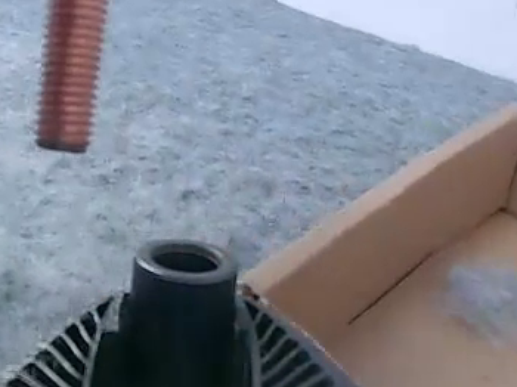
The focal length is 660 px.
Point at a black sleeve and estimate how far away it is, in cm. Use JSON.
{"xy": [177, 341], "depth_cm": 11.0}
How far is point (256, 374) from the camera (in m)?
0.098
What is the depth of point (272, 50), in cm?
35.5
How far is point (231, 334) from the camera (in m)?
0.115
